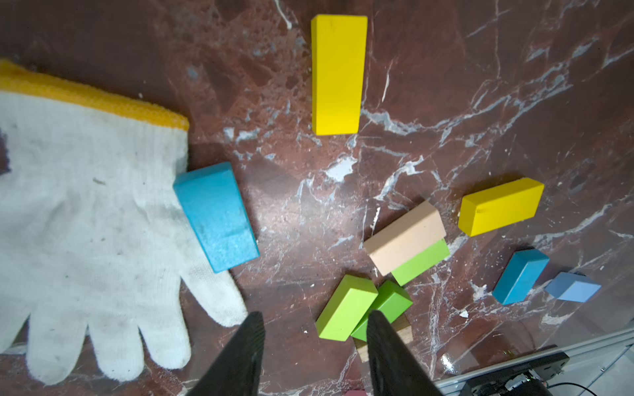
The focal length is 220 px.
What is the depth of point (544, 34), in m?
0.14
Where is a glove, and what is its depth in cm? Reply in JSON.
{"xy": [100, 248], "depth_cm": 13.0}
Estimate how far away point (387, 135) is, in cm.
14.4
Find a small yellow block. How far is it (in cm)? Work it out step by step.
Pixel: (503, 205)
Endpoints: (495, 186), (507, 225)
Size in pixels = sqrt((507 - 495)**2 + (225 - 186)**2) = 41 px
Actual size ~ 3.3 cm
Distance from the camera = focal length * actual size / size in pixels = 220 * 3.3 / 41 = 17.7 cm
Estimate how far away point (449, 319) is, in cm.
26.3
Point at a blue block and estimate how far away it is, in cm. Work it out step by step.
Pixel: (208, 193)
Endpoints: (199, 169), (232, 267)
Size in pixels = sqrt((232 - 199)**2 + (267 - 169)**2) = 103 px
Actual size ~ 6.1 cm
Distance from the camera = focal length * actual size / size in pixels = 220 * 6.1 / 103 = 13.0 cm
